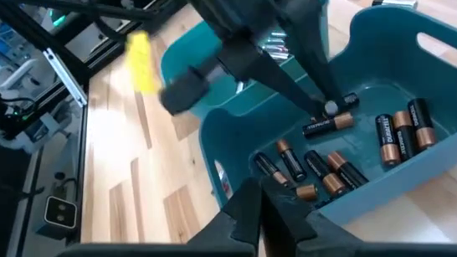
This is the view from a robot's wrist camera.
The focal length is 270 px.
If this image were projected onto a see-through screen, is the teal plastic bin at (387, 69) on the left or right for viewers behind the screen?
left
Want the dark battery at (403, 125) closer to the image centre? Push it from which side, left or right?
right
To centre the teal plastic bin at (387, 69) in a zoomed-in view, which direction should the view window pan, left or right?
right
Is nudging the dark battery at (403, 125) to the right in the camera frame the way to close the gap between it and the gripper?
no
